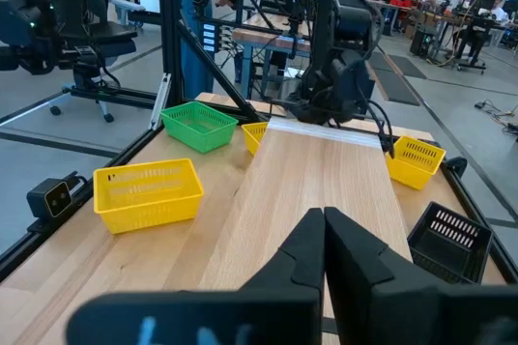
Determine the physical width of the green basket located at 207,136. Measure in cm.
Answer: Best guess: 17.3 centimetres.
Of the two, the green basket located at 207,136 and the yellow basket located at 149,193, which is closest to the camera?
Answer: The yellow basket is closest.
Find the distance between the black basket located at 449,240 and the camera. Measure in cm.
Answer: Roughly 58.4 centimetres from the viewpoint.
